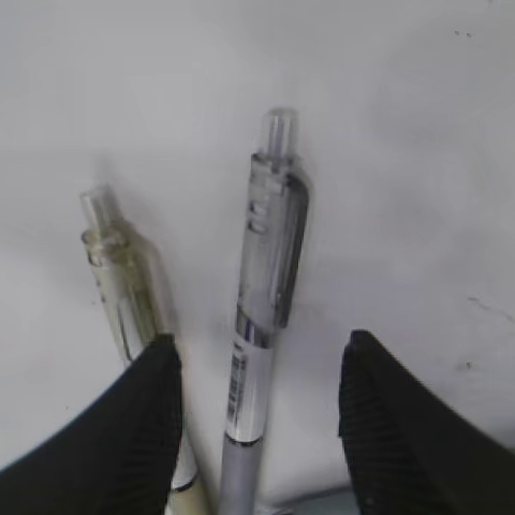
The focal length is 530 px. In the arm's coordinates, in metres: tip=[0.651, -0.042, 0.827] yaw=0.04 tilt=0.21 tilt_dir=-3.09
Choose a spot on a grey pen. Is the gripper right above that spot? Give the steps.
Grey pen: pixel (263, 354)
Where the gripper would land: (274, 294)
Gap right in the picture ≈ -0.003 m
Gap up in the picture ≈ -0.018 m
Picture right, in the arm's axes = (cos(yaw), sin(yaw)) = (cos(0.04), sin(0.04)) = (0.999, 0.040)
Picture up, in the arm's axes = (-sin(yaw), cos(yaw)) = (-0.040, 0.999)
Move = gap right * picture right + gap up * picture up = -0.003 * (0.999, 0.040) + (-0.018) * (-0.040, 0.999) = (-0.002, -0.018) m
Target = tip + move = (0.651, -0.042) + (-0.002, -0.018) = (0.649, -0.060) m
Distance to move = sqrt((-0.002)^2 + (-0.018)^2) = 0.018 m
Lined up (within 0.02 m)? 0.018 < 0.02, so yes
